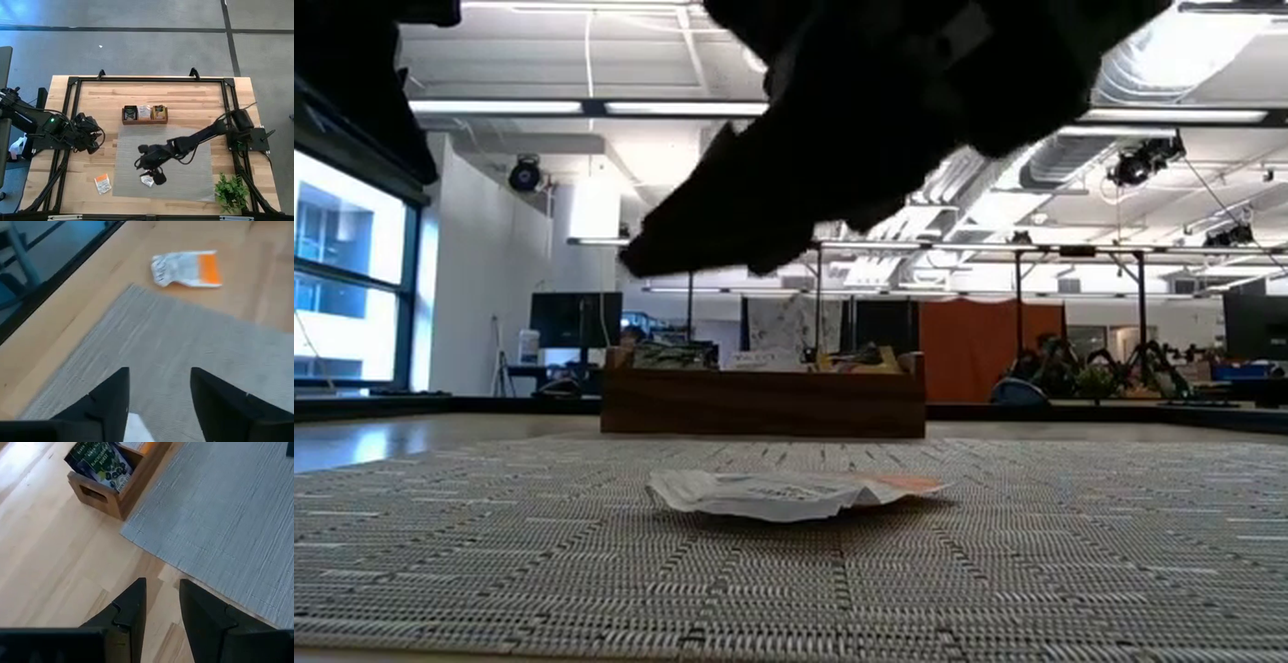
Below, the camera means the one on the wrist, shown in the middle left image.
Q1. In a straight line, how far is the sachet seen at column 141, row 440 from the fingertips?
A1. 0.075 meters

